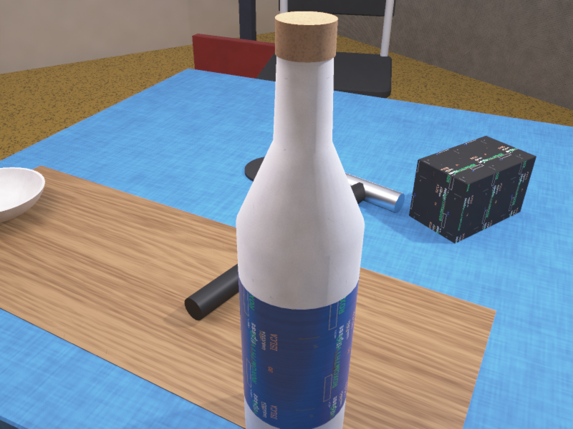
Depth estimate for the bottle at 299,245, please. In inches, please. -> 11.0 inches
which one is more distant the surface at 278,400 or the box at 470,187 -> the box at 470,187
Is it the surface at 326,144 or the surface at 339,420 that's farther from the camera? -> the surface at 339,420
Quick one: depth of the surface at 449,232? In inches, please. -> 24.4 inches
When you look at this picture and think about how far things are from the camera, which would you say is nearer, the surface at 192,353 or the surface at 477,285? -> the surface at 192,353
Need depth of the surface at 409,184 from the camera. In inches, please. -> 29.2 inches
